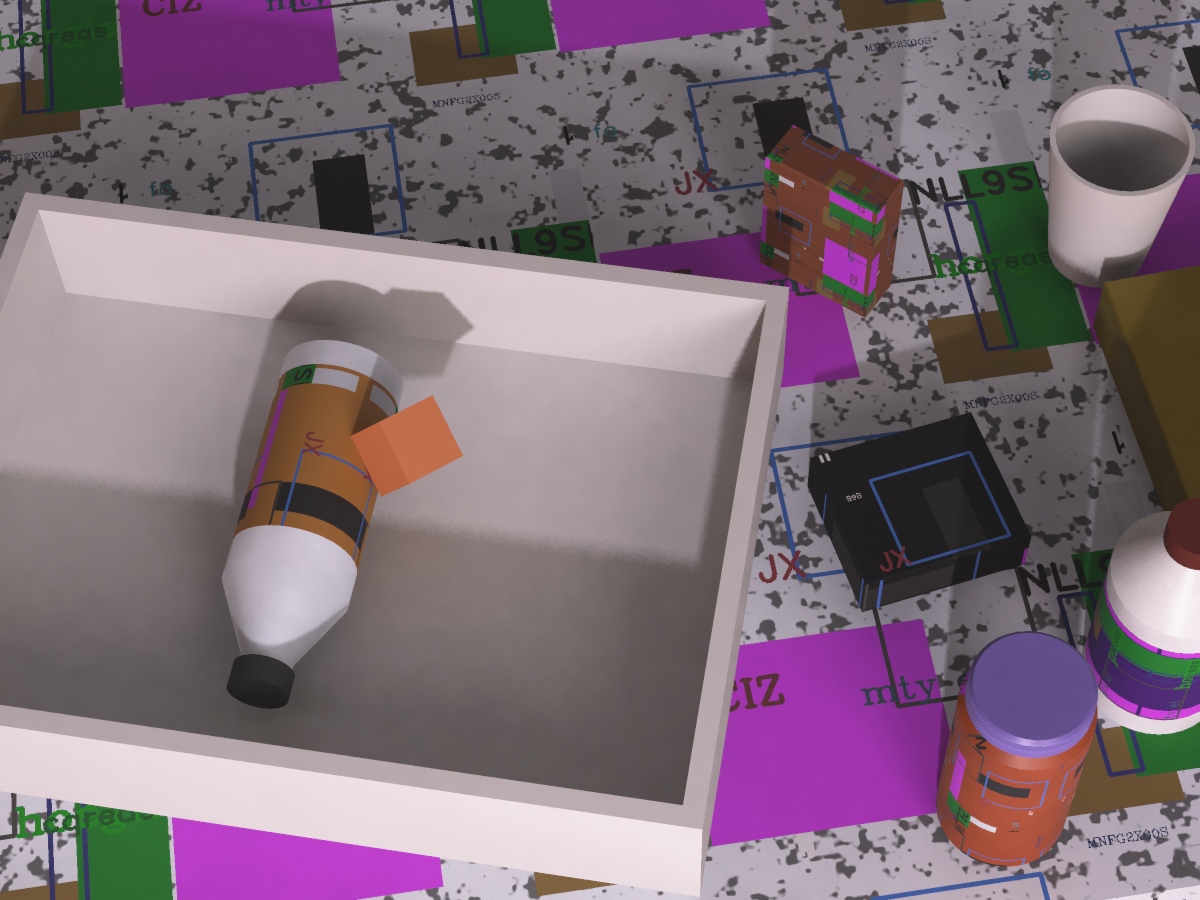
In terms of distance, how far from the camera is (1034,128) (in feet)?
4.645

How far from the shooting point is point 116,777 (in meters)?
1.168

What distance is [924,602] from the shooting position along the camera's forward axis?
4.106 ft

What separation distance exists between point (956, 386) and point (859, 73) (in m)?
0.221

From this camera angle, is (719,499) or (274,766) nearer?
(274,766)

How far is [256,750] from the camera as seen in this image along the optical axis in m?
1.131

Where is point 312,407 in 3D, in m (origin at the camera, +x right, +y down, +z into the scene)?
(-0.142, -0.021, 1.243)

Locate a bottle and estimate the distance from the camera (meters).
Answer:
(304,513), 1.210 meters

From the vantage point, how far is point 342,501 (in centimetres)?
122.2

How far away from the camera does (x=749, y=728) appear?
3.988 ft

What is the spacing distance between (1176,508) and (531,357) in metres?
0.371

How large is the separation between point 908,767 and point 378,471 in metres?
0.294

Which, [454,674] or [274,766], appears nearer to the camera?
[274,766]

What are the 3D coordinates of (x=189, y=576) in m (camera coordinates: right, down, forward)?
(-0.206, 0.064, 1.264)

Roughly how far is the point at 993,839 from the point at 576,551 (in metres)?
0.260

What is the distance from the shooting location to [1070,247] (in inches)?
52.43

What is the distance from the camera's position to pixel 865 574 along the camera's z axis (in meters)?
1.228

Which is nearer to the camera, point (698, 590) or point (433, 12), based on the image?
point (698, 590)

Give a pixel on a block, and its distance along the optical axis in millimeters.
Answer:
(407,446), 1216 millimeters
